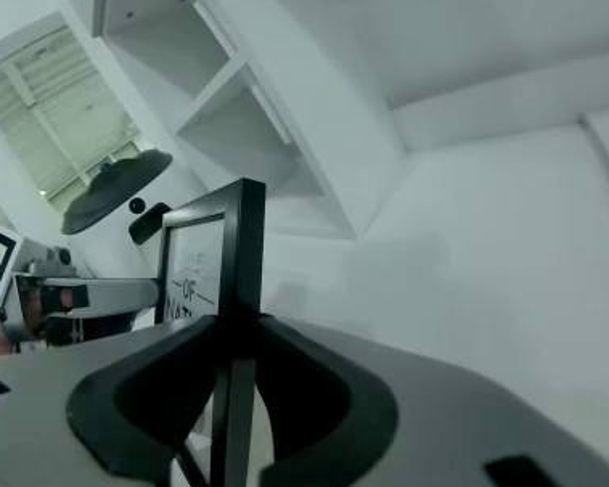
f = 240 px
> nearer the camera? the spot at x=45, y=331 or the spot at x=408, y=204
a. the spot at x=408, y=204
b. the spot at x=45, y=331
b
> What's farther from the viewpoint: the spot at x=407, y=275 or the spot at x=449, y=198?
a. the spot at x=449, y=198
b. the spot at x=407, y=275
a
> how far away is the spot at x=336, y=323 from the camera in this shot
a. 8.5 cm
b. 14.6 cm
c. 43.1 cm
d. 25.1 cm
d
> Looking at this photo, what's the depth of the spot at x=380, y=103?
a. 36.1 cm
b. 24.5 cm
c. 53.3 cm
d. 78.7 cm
a
